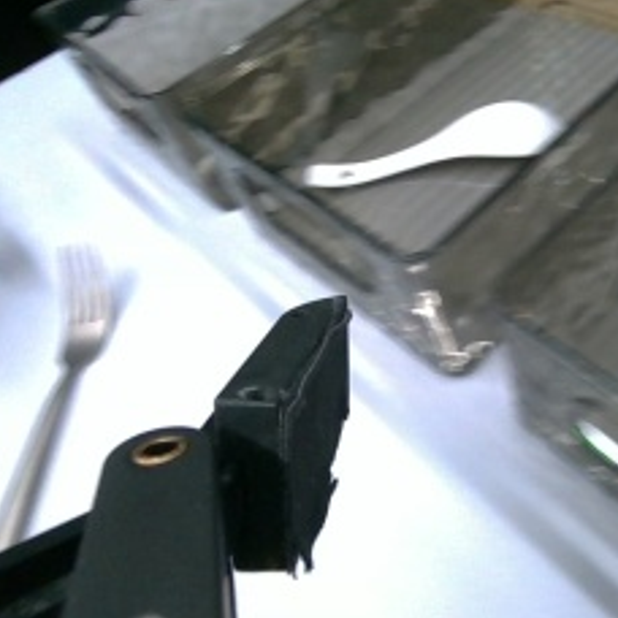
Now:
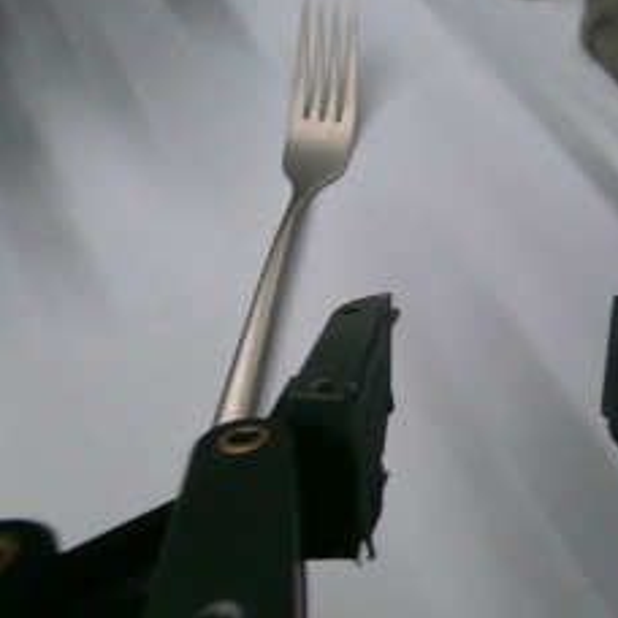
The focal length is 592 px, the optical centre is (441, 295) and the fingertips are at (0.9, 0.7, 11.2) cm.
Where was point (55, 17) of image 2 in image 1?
out of view
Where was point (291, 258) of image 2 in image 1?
[59, 419]
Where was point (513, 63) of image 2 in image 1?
[215, 255]
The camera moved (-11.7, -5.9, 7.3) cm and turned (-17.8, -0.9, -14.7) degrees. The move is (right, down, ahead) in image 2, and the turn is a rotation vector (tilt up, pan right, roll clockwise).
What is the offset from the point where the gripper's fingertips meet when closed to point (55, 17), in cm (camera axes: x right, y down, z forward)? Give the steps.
Same point in image 1: out of view, so can't triangulate
Estimated depth ≈ 23.7 cm
Right of the camera ≈ -15.6 cm
Down from the camera ≈ -11.3 cm
From the fingertips = (right, down, depth) - fingertips = (-15.6, -11.3, 23.7) - (0.9, 0.7, 11.2) = (-16.5, -12.0, 12.5) cm
Between the fingers? no
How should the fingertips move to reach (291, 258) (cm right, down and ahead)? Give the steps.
Same point in image 1: (59, 419)
Lens distortion: small
Without the rotation = (59, 419) rotated by (17.8, 0.9, 14.7) degrees = (73, 135)
Parallax in x = 73 - 291 = -218 px
Pixels from centre = 73 - 441 = -368 px
Depth = (focal length × move right - pixels from centre × move ahead) / parallax = (592 × (-11.7) - (-368) × 7.3) / (-218) = (-6926.4 - (-2686.4)) / (-218) = -4240 / (-218) = 19.4 cm
Right of the camera = (x - centre x) × depth / focal length = (291 - 441) × 19.4 / 592 = -4.9 cm
Down from the camera = (y - centre y) × depth / focal length = (258 - 295) × 19.4 / 592 = -1.2 cm
From the fingertips = (right, down, depth) - fingertips = (-4.9, -1.2, 19.4) - (0.9, 0.7, 11.2) = (-5.8, -1.9, 8.2) cm
Between the fingers? no
